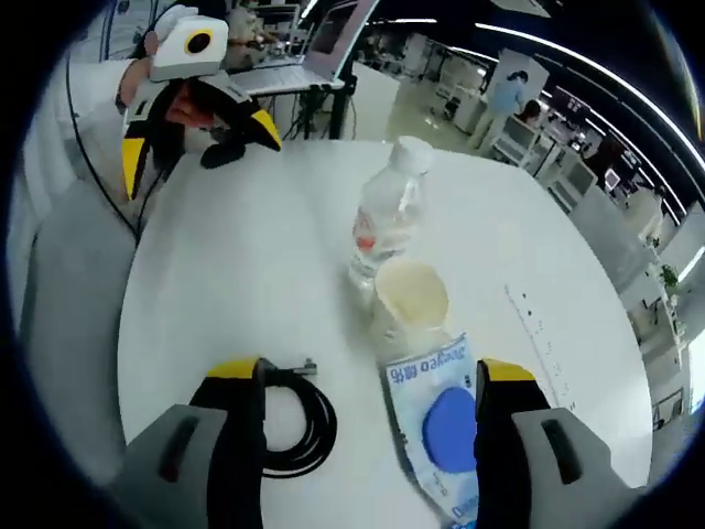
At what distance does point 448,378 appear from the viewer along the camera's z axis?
0.714 feet

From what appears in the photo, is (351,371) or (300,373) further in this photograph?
(351,371)

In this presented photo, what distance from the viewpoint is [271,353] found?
209mm

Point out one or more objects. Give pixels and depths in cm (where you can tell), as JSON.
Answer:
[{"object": "cable", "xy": [295, 424]}, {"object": "cup", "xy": [409, 300], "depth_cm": 19.5}, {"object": "packet", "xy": [441, 424], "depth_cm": 18.1}]

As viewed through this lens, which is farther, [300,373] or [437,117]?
[437,117]

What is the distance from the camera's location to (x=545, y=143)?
2.232 m

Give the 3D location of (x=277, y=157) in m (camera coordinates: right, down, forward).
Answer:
(-0.183, -0.207, 0.428)

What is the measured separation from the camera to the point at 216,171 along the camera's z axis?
369mm

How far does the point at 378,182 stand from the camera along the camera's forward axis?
188 mm

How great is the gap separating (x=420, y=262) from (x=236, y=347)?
207mm

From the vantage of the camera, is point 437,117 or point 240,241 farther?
point 437,117

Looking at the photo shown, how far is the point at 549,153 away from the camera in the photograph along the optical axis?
2.289 metres

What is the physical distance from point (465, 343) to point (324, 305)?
16.6cm

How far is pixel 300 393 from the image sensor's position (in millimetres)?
179

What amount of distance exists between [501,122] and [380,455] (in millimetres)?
3413

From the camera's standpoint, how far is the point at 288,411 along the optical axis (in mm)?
176

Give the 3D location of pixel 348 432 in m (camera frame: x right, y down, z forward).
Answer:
(-0.016, 0.167, 0.175)

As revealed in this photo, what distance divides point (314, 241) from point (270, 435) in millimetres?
243
